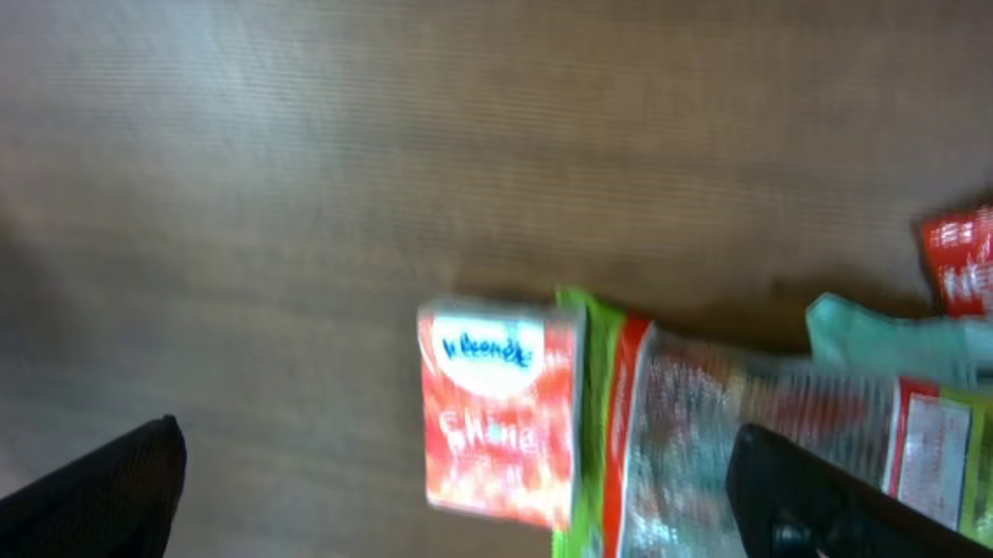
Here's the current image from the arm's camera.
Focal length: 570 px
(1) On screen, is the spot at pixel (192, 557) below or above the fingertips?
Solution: below
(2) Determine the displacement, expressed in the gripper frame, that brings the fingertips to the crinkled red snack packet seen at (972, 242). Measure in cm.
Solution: right by 15.4, then up by 0.1, then forward by 8.2
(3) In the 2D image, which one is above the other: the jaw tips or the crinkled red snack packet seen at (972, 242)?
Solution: the crinkled red snack packet seen at (972, 242)
